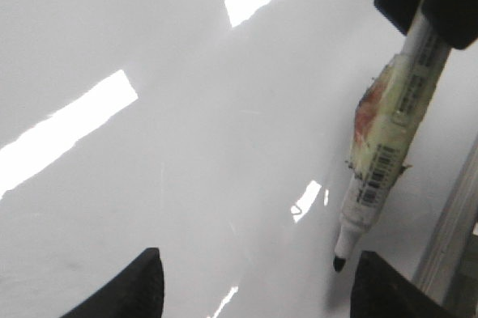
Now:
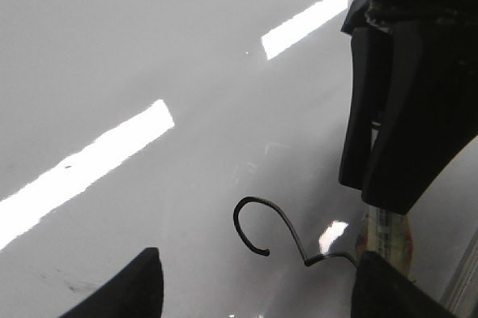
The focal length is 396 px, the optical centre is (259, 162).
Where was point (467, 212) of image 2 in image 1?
[441, 172]
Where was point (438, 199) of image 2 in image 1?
[411, 160]
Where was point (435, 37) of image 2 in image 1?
out of view
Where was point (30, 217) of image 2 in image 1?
out of view
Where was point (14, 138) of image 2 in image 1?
out of view
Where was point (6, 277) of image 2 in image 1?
out of view
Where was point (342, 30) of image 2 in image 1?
moved
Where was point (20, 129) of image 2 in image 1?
out of view
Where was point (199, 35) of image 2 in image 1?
out of view
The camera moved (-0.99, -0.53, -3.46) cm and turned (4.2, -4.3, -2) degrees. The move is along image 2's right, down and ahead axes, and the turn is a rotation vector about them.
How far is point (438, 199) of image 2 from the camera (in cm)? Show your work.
Match in image 1: (411, 160)
Lens distortion: small
Without the rotation = (411, 160) rotated by (-4.2, 4.3, 2) degrees = (446, 196)
Disparity in x = 446 − 438 = 8 px, too small to triangulate
Depth ≈ 28.7 cm
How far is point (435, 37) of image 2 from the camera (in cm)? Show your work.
Match in image 1: out of view, so can't triangulate
Depth ≈ 13.6 cm
